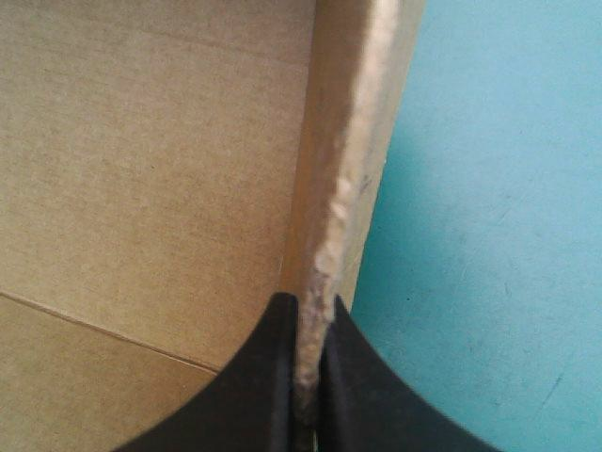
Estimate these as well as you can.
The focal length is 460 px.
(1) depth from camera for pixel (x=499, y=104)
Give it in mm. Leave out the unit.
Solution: 286
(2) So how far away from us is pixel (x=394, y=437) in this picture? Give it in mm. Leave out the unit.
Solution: 62
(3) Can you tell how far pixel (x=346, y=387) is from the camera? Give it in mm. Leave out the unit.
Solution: 77
